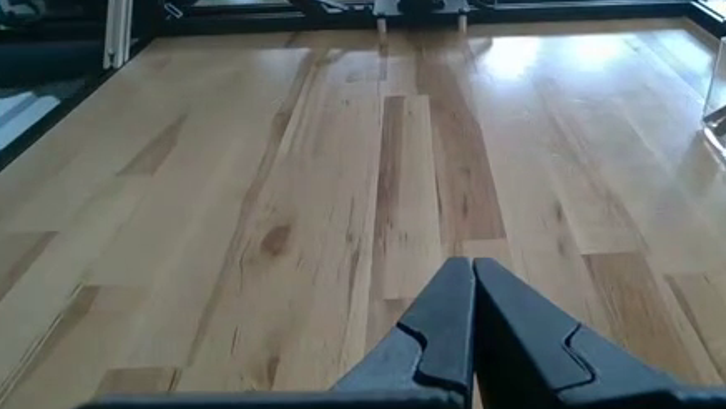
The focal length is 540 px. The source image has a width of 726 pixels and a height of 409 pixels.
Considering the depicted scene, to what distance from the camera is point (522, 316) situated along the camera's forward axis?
0.08 meters

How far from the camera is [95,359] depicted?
0.30 m

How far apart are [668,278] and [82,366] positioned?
0.33 metres

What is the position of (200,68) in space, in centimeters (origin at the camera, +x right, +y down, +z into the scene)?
(-18.5, -15.6, 64.2)

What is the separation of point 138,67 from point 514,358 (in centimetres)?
67.7

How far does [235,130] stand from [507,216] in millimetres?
269

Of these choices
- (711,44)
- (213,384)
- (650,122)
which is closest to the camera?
(213,384)

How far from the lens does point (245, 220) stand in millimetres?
395

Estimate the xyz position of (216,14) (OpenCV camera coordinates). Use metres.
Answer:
(-0.200, -0.265, 0.769)

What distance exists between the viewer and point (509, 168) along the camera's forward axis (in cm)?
41.6

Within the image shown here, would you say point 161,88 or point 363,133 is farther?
point 161,88

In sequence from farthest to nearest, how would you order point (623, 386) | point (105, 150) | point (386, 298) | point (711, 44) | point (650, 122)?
point (711, 44)
point (105, 150)
point (650, 122)
point (386, 298)
point (623, 386)

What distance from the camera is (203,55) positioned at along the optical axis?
67.8 centimetres

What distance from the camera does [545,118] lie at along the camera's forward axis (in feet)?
1.56

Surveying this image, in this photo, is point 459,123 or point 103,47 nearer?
point 459,123

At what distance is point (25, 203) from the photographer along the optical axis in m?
0.44

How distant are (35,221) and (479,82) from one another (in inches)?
15.98

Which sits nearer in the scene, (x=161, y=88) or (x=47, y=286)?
(x=47, y=286)

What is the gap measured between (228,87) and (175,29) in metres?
0.21

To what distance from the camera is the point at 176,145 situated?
19.54 inches

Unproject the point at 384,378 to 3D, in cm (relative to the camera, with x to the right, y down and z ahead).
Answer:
(0.3, 1.9, 6.1)

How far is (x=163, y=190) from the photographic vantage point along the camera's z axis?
0.44 meters

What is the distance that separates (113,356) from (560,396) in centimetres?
29.8
